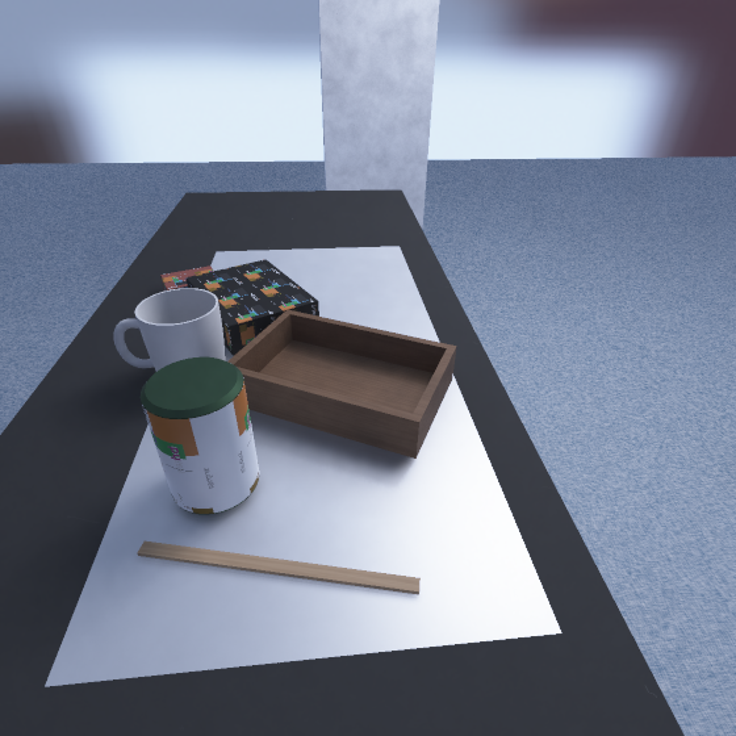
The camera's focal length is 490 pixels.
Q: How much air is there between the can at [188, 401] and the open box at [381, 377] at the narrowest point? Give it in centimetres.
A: about 6 cm
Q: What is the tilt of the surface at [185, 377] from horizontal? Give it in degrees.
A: about 0°
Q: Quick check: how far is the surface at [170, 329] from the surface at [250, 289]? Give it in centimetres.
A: about 18 cm
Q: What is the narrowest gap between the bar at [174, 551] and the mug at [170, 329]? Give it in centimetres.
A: about 19 cm
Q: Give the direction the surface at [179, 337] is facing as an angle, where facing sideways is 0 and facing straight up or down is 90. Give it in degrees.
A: about 1°
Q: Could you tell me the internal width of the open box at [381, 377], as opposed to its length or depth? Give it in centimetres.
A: about 12 cm
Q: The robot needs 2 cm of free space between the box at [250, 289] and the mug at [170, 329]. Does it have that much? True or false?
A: false
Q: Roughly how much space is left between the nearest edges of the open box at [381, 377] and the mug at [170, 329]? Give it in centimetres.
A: about 3 cm
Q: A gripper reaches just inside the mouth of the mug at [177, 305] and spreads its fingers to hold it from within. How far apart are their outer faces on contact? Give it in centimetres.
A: about 8 cm
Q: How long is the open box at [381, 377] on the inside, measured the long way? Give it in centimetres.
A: about 19 cm
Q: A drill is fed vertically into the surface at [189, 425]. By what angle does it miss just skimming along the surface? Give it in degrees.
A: about 0°
